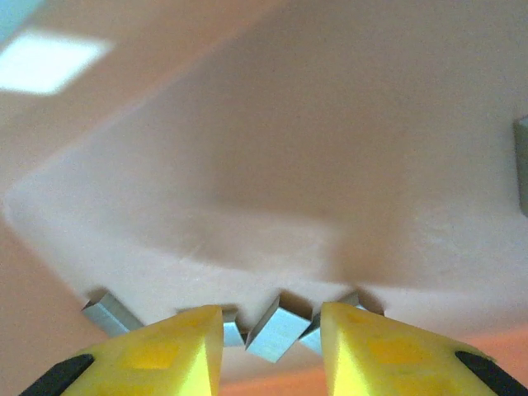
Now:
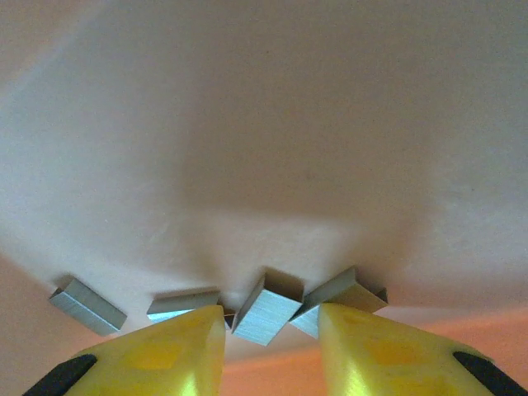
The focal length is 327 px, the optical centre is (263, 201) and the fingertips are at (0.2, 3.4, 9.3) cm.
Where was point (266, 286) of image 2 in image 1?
[280, 305]
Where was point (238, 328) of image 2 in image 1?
[251, 345]
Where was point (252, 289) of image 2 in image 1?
[267, 309]
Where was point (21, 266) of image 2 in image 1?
[59, 278]
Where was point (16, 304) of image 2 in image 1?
[48, 314]
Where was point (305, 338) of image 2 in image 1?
[313, 357]
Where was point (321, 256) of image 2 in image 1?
[329, 281]
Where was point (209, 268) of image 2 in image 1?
[231, 288]
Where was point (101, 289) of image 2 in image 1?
[130, 303]
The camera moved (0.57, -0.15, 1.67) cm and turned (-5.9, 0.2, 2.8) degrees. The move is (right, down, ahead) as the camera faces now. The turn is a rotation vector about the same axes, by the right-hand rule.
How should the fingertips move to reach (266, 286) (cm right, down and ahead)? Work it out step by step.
Same point in image 1: (280, 305)
Lens distortion: small
With the camera's turn undone = (280, 305) rotated by (5.9, -0.2, -2.8) degrees = (283, 268)
Shift in y = 268 − 286 = -18 px
Pixels from centre = 268 − 201 = 67 px
Depth = (focal length × move down − pixels from centre × move ahead) ÷ shift = (327 × (-0.15) − 67 × 1.67) ÷ (-18) = (-49.05 − 111.89) ÷ (-18) = -160.94 ÷ (-18) = 8.9 cm
Right of the camera = (x − centre x) × depth ÷ focal length = (266 − 263) × 8.9 ÷ 327 = 0.1 cm
Down from the camera = (y − centre y) × depth ÷ focal length = (286 − 201) × 8.9 ÷ 327 = 2.3 cm
Offset = (right, down, depth) − fingertips = (0.1, 2.3, 8.9) − (0.2, 3.4, 9.3) = (-0.1, -1.1, -0.4) cm
Would the fingertips close on that exact spot? maybe
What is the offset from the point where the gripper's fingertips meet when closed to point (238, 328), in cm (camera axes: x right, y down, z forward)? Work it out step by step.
Same point in image 1: (251, 345)
Lens distortion: small
With the camera's turn undone = (251, 345) rotated by (5.9, -0.2, -2.8) degrees = (256, 307)
Shift in y = 307 − 328 = -21 px
Pixels from centre = 307 − 201 = 106 px
Depth = (focal length × move down − pixels from centre × move ahead) ÷ shift = (327 × (-0.15) − 106 × 1.67) ÷ (-21) = (-49.05 − 177.02) ÷ (-21) = -226.07 ÷ (-21) = 10.8 cm
Right of the camera = (x − centre x) × depth ÷ focal length = (238 − 263) × 10.8 ÷ 327 = -0.8 cm
Down from the camera = (y − centre y) × depth ÷ focal length = (328 − 201) × 10.8 ÷ 327 = 4.2 cm
Offset = (right, down, depth) − fingertips = (-0.8, 4.2, 10.8) − (0.2, 3.4, 9.3) = (-1.0, 0.8, 1.5) cm
Would the fingertips close on that exact spot? maybe
